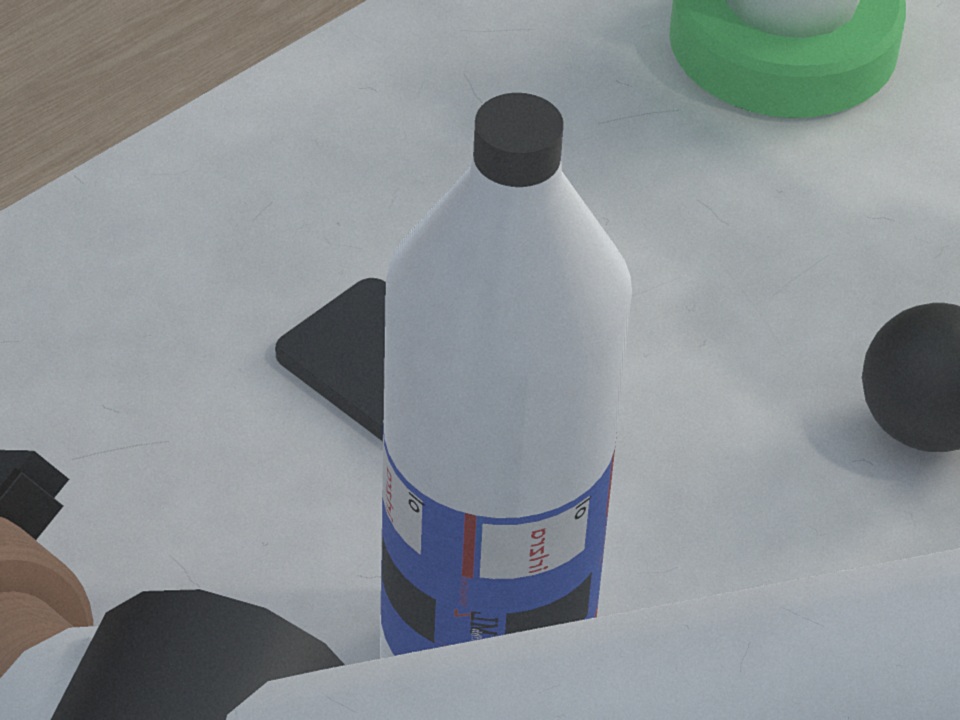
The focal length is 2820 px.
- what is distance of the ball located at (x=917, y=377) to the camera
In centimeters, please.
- 122 centimetres
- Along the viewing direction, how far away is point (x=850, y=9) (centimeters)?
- 141 centimetres
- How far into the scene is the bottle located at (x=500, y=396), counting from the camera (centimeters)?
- 98 centimetres
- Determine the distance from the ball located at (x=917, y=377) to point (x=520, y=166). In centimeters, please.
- 34 centimetres
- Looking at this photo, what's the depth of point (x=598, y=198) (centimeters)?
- 137 centimetres
